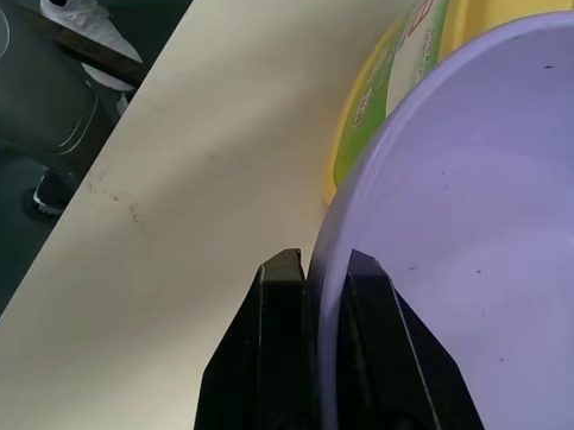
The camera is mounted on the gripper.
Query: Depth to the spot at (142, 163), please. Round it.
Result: approx. 26 cm
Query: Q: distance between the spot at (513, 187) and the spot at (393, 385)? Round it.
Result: approx. 9 cm
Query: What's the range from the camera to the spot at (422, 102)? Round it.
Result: approx. 7 cm
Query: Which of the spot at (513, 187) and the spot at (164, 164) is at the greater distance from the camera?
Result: the spot at (164, 164)
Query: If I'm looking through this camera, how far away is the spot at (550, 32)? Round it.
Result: approx. 8 cm
